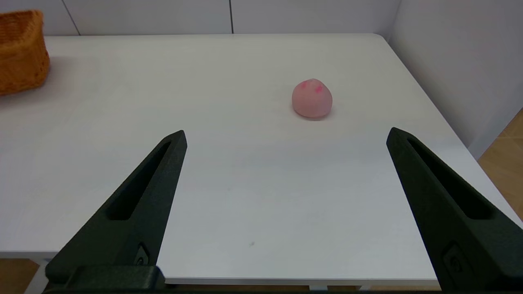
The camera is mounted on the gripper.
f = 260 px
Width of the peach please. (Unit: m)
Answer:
0.060 m
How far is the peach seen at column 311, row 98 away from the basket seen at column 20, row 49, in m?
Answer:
0.463 m
